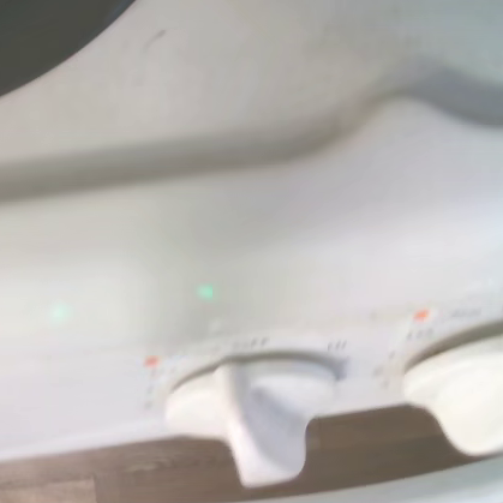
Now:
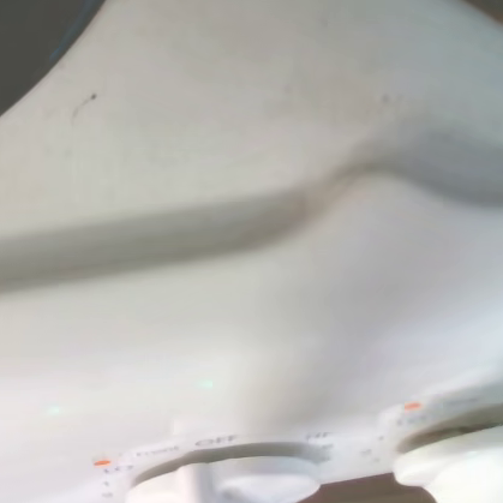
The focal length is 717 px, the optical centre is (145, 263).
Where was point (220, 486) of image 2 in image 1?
[252, 384]
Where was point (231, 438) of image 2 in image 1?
[263, 341]
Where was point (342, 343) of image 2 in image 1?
[367, 244]
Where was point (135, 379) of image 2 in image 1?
[191, 269]
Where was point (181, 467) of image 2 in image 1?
[220, 367]
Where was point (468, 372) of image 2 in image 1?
[472, 279]
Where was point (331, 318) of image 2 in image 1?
[359, 221]
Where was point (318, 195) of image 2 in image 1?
[350, 120]
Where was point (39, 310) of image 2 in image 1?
[115, 205]
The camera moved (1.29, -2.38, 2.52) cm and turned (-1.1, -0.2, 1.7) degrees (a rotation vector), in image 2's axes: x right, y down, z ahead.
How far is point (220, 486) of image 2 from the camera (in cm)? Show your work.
Match in image 1: (252, 384)
Lens distortion: small
Without the rotation = (252, 384) rotated by (1.1, 0.2, -1.7) degrees = (258, 367)
Parallax in y = 367 - 486 = -119 px
Pixels from centre = 367 - 263 = 104 px
Depth = (focal length * move down - pixels from centre * move ahead) / parallax = (717 * (-2.38) - 104 * 2.52) / (-119) = (-1706.46 - 262.08) / (-119) = -1968.54 / (-119) = 16.5 cm
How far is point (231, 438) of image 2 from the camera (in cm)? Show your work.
Match in image 1: (263, 341)
Lens distortion: small
Without the rotation = (263, 341) rotated by (1.1, 0.2, -1.7) degrees = (267, 324)
Parallax in y = 324 - 438 = -114 px
Pixels from centre = 324 - 263 = 61 px
Depth = (focal length * move down - pixels from centre * move ahead) / parallax = (717 * (-2.38) - 61 * 2.52) / (-114) = (-1706.46 - 153.72) / (-114) = -1860.18 / (-114) = 16.3 cm
